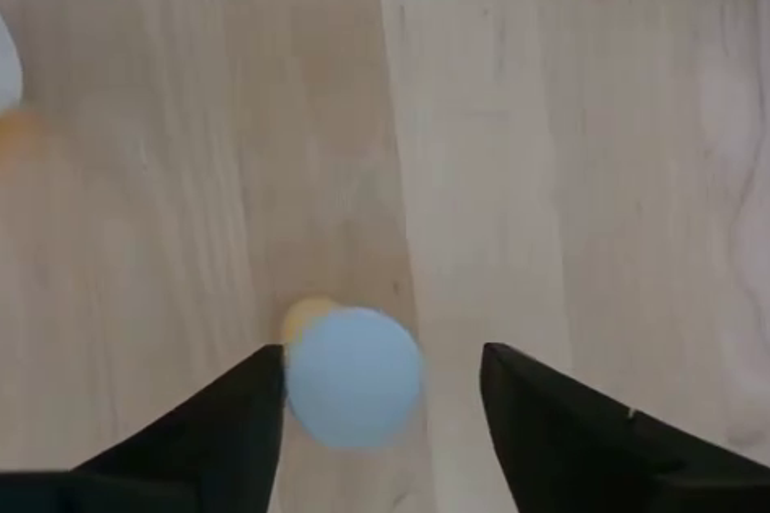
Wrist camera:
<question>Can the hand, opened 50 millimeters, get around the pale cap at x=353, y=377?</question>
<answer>yes</answer>
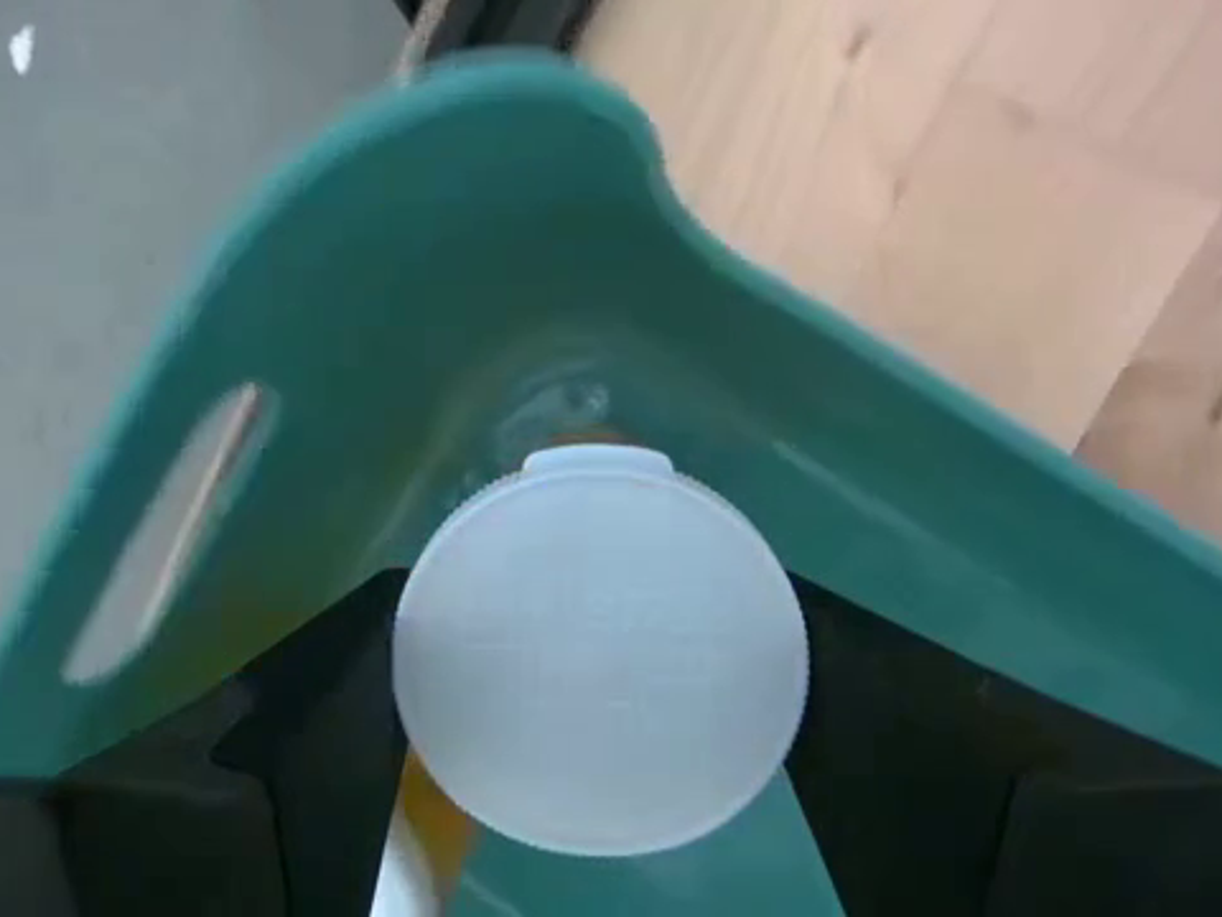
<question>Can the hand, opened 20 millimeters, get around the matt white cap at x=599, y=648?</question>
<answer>no</answer>
